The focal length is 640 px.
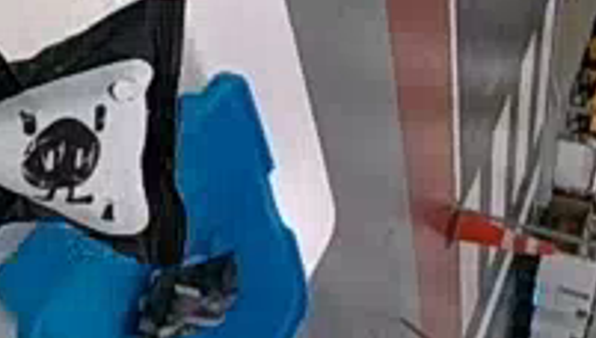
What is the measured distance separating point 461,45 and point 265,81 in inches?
148.44

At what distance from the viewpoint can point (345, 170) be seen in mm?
3033

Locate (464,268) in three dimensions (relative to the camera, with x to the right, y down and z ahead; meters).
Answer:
(1.409, 0.855, 5.797)

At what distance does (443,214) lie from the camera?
4.74m

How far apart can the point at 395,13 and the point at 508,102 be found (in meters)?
3.03

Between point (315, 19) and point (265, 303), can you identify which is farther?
point (315, 19)

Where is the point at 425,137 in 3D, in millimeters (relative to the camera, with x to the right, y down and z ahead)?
(753, -192, 3989)

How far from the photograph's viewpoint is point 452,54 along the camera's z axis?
4.06 metres

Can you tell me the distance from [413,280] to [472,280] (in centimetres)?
204.1

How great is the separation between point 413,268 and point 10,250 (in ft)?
13.63

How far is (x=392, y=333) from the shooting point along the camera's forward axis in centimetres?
429.6

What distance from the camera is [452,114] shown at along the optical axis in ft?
14.40

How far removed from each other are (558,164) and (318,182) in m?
8.68

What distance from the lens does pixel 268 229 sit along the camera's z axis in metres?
0.58

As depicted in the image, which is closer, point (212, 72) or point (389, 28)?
point (212, 72)

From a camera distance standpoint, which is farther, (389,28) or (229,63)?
(389,28)

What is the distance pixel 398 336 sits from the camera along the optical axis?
175.48 inches

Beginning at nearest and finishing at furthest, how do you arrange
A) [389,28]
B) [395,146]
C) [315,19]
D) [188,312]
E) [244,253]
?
[188,312], [244,253], [315,19], [389,28], [395,146]

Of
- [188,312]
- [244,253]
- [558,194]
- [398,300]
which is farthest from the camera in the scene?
[558,194]

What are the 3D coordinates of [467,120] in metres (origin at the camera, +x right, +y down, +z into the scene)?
(1.192, -0.357, 4.769)

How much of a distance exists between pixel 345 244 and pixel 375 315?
2.790 ft

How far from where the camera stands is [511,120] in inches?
242.21

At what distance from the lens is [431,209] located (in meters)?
4.47
